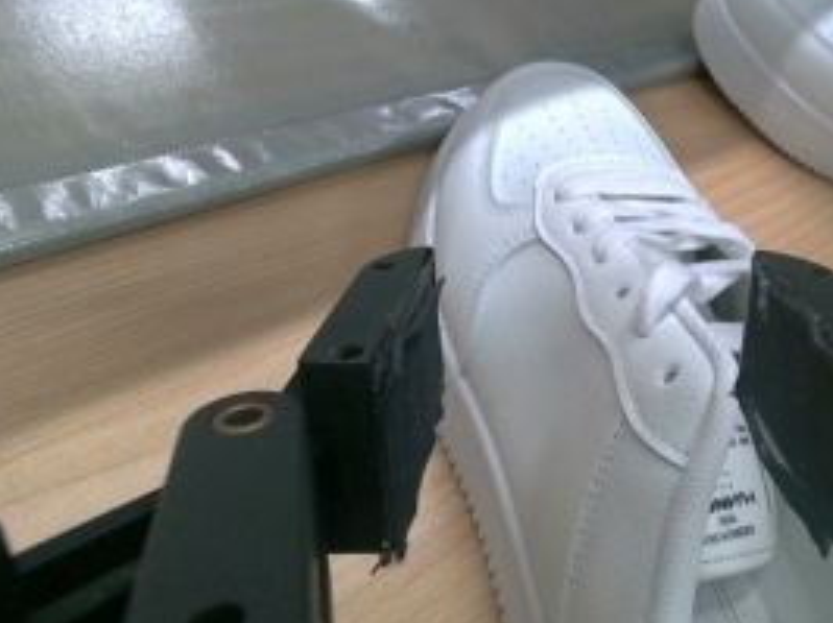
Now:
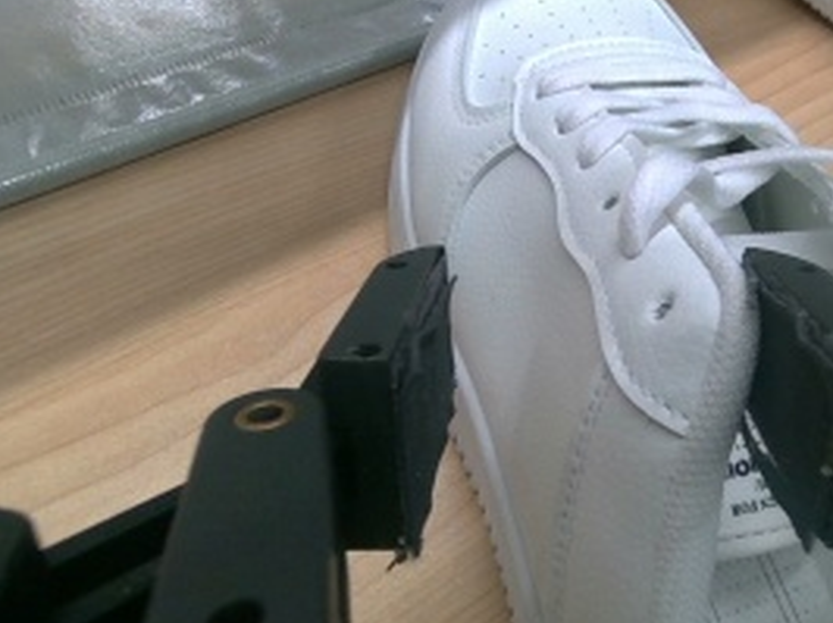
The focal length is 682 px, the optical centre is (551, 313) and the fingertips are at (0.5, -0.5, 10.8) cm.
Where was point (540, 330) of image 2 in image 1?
[561, 388]
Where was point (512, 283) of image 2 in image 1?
[534, 349]
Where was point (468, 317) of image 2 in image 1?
[490, 375]
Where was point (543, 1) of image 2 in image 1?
[554, 118]
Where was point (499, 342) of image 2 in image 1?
[521, 398]
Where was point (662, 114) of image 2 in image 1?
[655, 224]
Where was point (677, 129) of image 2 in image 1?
[667, 237]
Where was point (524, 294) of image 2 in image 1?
[545, 359]
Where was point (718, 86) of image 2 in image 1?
[696, 203]
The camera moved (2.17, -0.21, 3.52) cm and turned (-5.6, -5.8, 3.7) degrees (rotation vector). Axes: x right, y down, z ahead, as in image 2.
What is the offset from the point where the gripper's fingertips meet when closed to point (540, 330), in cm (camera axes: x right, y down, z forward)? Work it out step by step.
Same point in image 1: (561, 388)
Lens distortion: small
Corrected for the turn = (561, 388) rotated by (5.6, 5.8, -3.7) degrees = (633, 318)
Shift in x = 633 - 540 = 93 px
Pixels from centre = 633 - 551 = 82 px
Depth = (focal length * move right - pixels from centre * move ahead) / shift = (682 * 2.17 - 82 * 3.52) / 93 = (1479.94 - 288.64) / 93 = 1191.3 / 93 = 12.8 cm
Right of the camera = (x - centre x) * depth / focal length = (540 - 551) * 12.8 / 682 = -0.2 cm
Down from the camera = (y - centre y) * depth / focal length = (330 - 313) * 12.8 / 682 = 0.3 cm
Offset = (right, down, depth) - fingertips = (-0.2, 0.3, 12.8) - (0.5, -0.5, 10.8) = (-0.7, 0.8, 2.0) cm
Would the fingertips close on that exact spot? no
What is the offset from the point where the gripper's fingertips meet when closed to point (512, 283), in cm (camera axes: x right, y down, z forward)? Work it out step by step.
Same point in image 1: (534, 349)
Lens distortion: small
Corrected for the turn = (534, 349) rotated by (5.6, 5.8, -3.7) degrees = (603, 281)
Shift in x = 603 - 512 = 91 px
Pixels from centre = 603 - 551 = 52 px
Depth = (focal length * move right - pixels from centre * move ahead) / shift = (682 * 2.17 - 52 * 3.52) / 91 = (1479.94 - 183.04) / 91 = 1296.9 / 91 = 14.3 cm
Right of the camera = (x - centre x) * depth / focal length = (512 - 551) * 14.3 / 682 = -0.8 cm
Down from the camera = (y - centre y) * depth / focal length = (283 - 313) * 14.3 / 682 = -0.6 cm
Offset = (right, down, depth) - fingertips = (-0.8, -0.6, 14.3) - (0.5, -0.5, 10.8) = (-1.3, -0.1, 3.5) cm
Would the fingertips close on that exact spot? no
